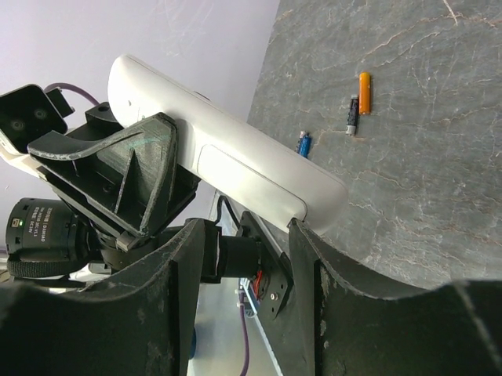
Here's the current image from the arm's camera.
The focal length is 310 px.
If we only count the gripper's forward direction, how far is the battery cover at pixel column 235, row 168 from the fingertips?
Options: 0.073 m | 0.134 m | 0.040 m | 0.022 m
0.022 m
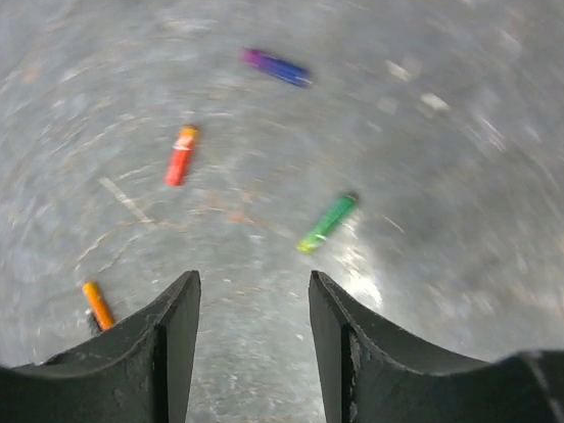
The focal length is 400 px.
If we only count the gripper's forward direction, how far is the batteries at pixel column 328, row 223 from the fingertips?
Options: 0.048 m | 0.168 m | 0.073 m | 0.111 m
0.073 m
